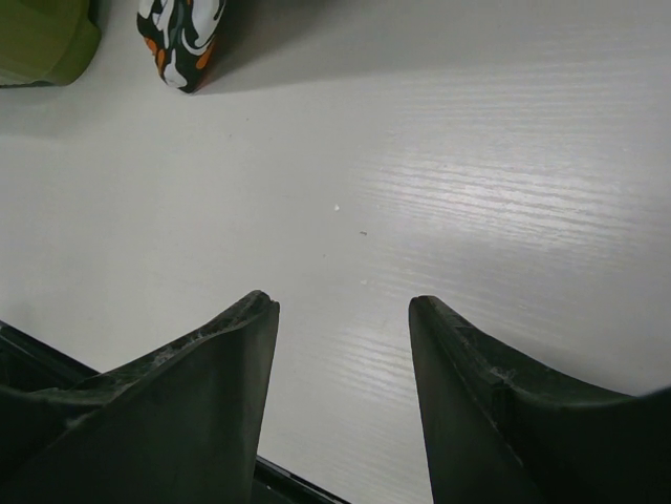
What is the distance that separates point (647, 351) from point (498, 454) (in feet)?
0.50

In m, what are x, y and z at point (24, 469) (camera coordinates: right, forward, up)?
(-0.028, 0.042, -0.020)

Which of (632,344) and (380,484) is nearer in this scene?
(632,344)

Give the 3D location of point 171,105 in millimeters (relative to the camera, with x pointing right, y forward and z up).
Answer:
(-123, 342, 110)

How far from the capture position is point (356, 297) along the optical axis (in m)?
0.25

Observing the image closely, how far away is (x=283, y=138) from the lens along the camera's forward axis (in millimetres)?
284

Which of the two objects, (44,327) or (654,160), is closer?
(654,160)

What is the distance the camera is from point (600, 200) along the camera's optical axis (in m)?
0.19

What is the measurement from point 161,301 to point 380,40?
0.23 meters

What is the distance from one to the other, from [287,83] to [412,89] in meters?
0.09

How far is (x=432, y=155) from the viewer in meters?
0.23

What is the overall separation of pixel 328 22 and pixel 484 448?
0.867ft

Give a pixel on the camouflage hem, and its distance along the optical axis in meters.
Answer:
(179, 25), 0.278 meters

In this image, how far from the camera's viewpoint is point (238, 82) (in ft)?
1.01

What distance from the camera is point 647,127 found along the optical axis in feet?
0.60

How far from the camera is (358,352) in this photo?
0.25 meters

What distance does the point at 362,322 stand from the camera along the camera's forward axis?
247mm
